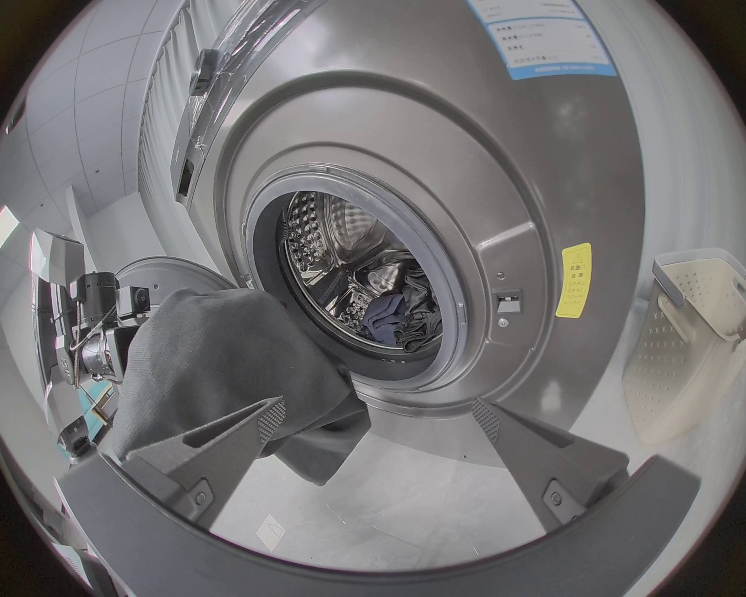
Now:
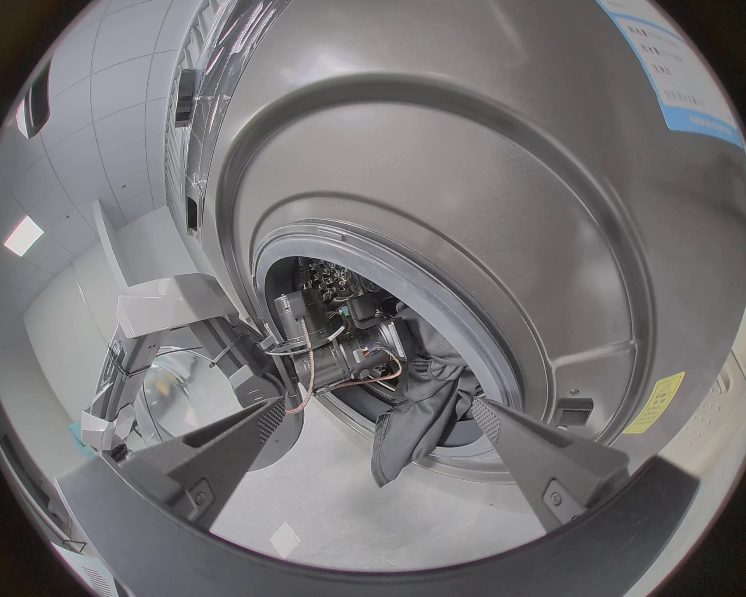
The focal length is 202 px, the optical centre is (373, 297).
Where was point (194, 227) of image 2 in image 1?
[184, 193]
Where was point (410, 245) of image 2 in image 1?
[370, 171]
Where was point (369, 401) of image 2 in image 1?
[343, 358]
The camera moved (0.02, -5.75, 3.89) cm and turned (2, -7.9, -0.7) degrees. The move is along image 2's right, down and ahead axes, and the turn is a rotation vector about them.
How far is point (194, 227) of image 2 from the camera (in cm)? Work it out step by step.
Same point in image 1: (184, 193)
Lens distortion: too large to triangulate
Depth ~ 25.8 cm
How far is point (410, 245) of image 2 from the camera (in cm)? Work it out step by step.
Same point in image 1: (370, 171)
Lens distortion: too large to triangulate
Depth ~ 8.6 cm
